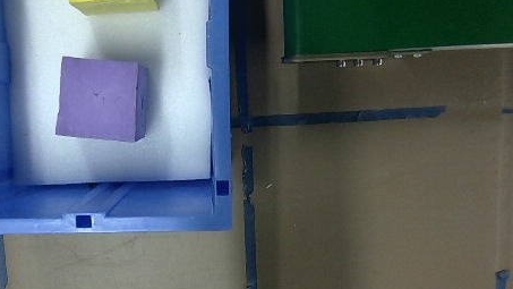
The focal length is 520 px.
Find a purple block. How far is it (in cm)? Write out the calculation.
Pixel: (101, 98)
Endpoints: (100, 140), (105, 60)
Apparent span = √((105 - 100)² + (140 - 60)²) = 80 px
True span ≈ 6.1 cm
Distance from the camera = focal length · true span / apparent span = 520 · 6.1 / 80 = 39.6 cm
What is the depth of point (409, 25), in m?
0.400
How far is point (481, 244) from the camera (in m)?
0.493
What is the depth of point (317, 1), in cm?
39.9
